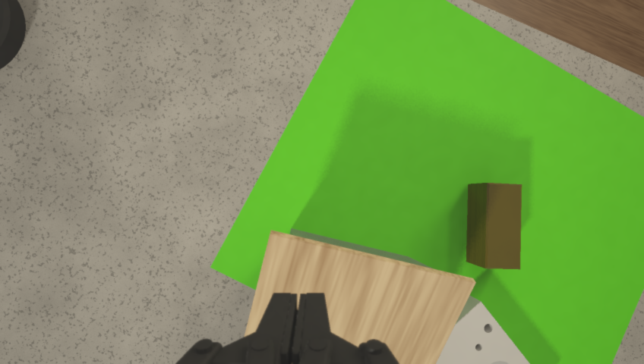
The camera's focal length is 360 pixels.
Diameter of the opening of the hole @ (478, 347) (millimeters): 6
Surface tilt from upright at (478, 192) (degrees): 0
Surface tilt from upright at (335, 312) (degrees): 67
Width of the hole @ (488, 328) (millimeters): 8
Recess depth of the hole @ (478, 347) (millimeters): 7
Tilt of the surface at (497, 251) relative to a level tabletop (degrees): 0
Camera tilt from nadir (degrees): 6
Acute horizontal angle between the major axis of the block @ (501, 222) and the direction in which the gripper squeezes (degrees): 87
